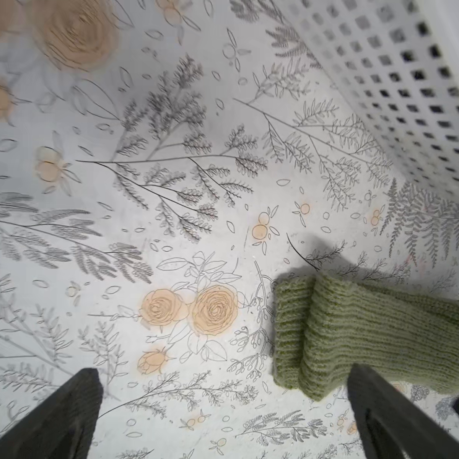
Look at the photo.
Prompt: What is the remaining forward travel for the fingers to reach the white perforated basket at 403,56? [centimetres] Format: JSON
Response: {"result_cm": 7.6}

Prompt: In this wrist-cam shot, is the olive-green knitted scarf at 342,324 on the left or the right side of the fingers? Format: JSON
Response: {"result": "right"}

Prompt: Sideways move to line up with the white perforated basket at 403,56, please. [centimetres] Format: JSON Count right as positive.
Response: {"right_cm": 8.3}

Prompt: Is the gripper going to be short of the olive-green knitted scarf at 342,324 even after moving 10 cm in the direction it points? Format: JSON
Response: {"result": false}

